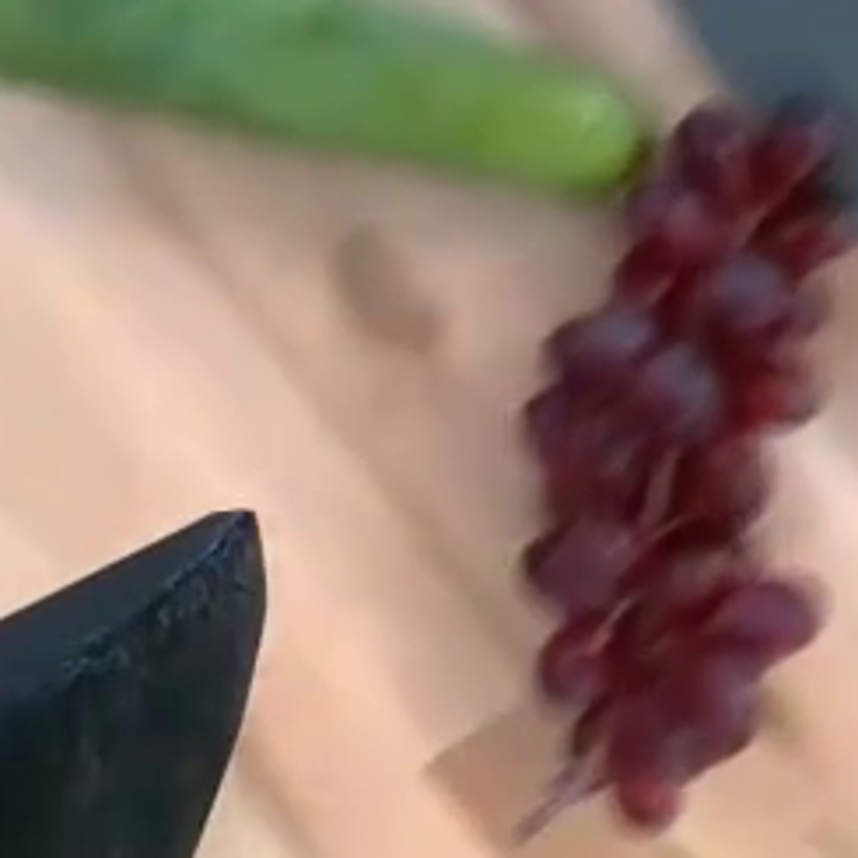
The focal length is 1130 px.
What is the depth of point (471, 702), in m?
0.287
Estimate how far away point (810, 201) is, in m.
0.244
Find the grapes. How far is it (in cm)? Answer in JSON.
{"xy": [670, 499], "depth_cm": 23.8}
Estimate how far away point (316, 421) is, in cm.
28.1
